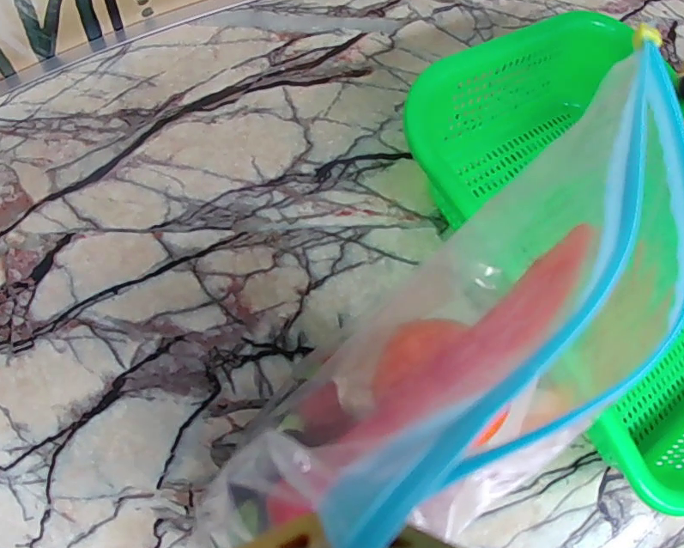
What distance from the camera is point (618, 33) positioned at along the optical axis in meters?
0.422

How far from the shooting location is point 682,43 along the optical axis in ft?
1.863

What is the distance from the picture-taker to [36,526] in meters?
0.345

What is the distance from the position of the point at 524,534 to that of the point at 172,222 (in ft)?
1.178

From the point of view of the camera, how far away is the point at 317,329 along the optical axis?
16.38 inches

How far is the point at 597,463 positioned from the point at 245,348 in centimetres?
28.6

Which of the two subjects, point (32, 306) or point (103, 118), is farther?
point (103, 118)

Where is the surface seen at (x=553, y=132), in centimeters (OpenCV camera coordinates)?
(19.4, -12.8, 49.1)

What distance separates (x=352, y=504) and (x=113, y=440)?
0.348m

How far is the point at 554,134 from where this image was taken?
0.490 metres

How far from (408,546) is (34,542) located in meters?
0.389

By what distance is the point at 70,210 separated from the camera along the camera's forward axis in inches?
16.80

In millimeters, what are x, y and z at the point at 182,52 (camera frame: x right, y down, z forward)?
(-147, -202, 486)

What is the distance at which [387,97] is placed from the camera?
488mm

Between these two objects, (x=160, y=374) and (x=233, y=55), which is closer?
(x=160, y=374)

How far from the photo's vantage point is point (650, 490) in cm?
30.1

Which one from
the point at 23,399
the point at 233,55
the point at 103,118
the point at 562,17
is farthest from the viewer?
the point at 233,55

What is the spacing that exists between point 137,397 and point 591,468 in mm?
346

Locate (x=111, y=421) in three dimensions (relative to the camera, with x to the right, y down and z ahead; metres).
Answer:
(-0.165, 0.107, 0.379)

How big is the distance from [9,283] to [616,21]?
1.828ft

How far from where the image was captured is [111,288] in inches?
16.15

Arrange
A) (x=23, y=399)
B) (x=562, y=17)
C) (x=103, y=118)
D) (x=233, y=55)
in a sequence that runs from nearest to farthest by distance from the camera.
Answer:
(x=23, y=399), (x=562, y=17), (x=103, y=118), (x=233, y=55)

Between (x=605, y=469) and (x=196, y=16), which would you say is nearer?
(x=605, y=469)
